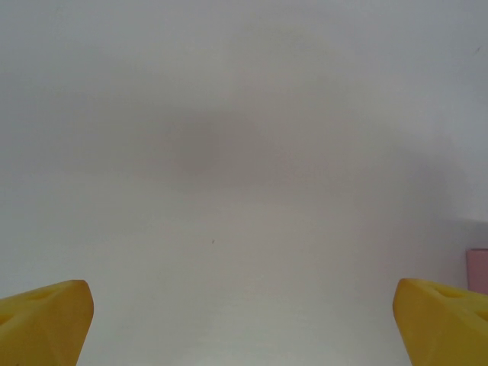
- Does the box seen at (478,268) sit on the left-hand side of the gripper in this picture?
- No
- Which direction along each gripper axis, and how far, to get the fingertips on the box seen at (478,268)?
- Right: 7.9 inches / down: 4.2 inches / forward: 5.1 inches
